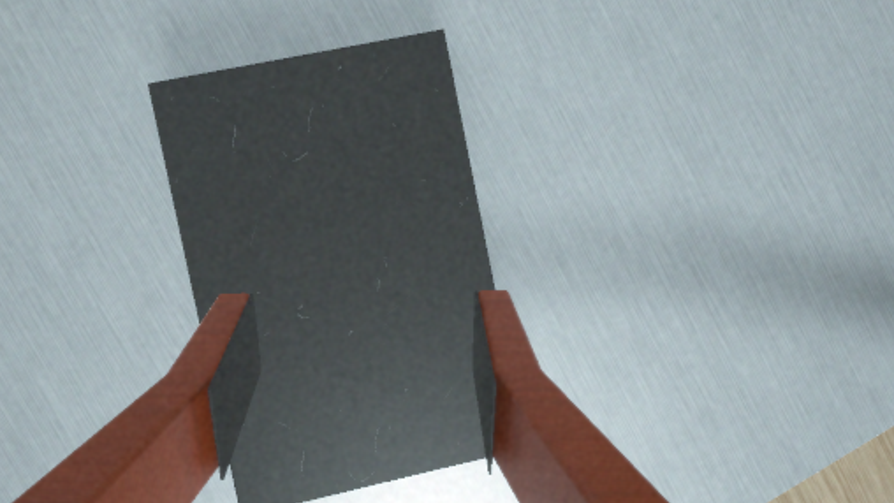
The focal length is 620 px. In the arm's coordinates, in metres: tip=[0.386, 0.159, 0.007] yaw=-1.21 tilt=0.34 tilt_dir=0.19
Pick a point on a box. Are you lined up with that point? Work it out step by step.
Box: at (337, 257)
Going straight down, the gripper lands at: (368, 265)
Gap right in the picture ≈ -0.012 m
Gap up in the picture ≈ 0.003 m
Picture right, in the arm's axes = (cos(yaw), sin(yaw)) = (cos(-1.21), sin(-1.21)) = (0.353, -0.936)
Picture up, in the arm's axes = (-sin(yaw), cos(yaw)) = (0.936, 0.353)
Move = gap right · picture right + gap up · picture up = -0.012 · (0.353, -0.936) + 0.003 · (0.936, 0.353) = (-0.001, 0.012) m
Target = tip + move = (0.386, 0.159) + (-0.001, 0.012) = (0.385, 0.171) m
Distance to move = √((-0.001)² + 0.012²) = 0.012 m
Lined up (within 0.02 m)? 0.012 < 0.02, so yes
